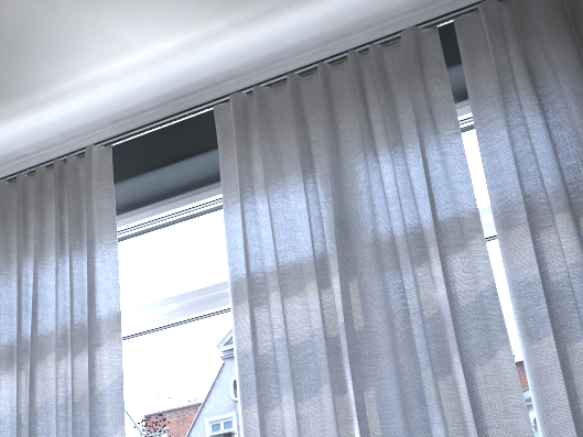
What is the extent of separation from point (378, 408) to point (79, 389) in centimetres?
107

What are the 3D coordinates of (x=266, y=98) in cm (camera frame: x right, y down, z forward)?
(-9, -42, 350)

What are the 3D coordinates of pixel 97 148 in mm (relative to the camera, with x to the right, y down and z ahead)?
(-743, -270, 3722)

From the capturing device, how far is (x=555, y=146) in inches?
117

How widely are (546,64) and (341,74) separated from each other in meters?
0.70

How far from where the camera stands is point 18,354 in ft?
11.3

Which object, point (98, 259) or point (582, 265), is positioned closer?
point (582, 265)

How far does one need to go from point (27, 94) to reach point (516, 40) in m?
1.82

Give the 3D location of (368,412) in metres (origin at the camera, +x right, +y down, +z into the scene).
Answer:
(0.22, 0.56, 2.84)

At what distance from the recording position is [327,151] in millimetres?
3328

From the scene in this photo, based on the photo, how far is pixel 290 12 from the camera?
3551 millimetres

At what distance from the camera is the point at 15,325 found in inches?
141

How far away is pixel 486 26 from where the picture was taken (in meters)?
3.23

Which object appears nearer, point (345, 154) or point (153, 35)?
point (345, 154)

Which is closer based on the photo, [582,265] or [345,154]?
[582,265]

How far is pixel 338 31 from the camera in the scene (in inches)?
145

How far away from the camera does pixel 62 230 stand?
3633 mm

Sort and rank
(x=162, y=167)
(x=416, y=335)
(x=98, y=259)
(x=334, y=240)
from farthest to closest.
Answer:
(x=162, y=167), (x=98, y=259), (x=334, y=240), (x=416, y=335)

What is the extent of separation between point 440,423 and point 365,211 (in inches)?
29.5

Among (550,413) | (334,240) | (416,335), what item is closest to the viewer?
(550,413)

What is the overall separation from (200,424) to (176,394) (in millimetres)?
161

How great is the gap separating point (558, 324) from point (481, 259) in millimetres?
324

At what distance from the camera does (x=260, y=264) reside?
321 centimetres
